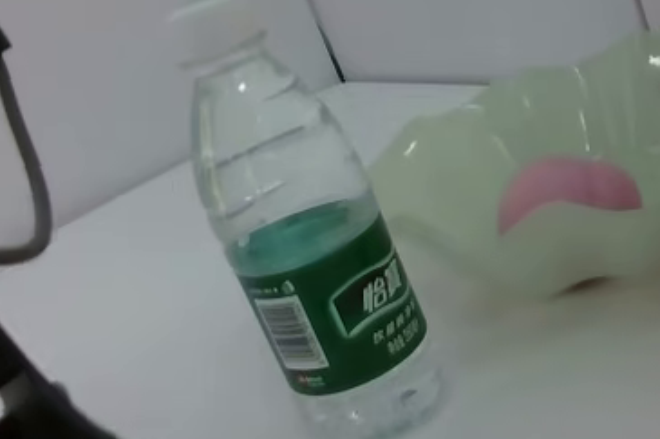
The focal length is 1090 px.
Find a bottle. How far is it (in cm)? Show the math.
Location: (284, 185)
Endpoints: (194, 2), (400, 431)
Apparent size = √((400 - 194)² + (431 - 2)²) = 476 px
Actual size ≈ 17.7 cm
Distance = focal length · actual size / apparent size = 1090 · 17.7 / 476 = 40.5 cm
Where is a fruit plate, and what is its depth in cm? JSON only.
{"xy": [460, 179], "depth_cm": 57.2}
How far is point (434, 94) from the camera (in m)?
0.84
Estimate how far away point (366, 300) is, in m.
0.40
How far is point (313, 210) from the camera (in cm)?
39.3
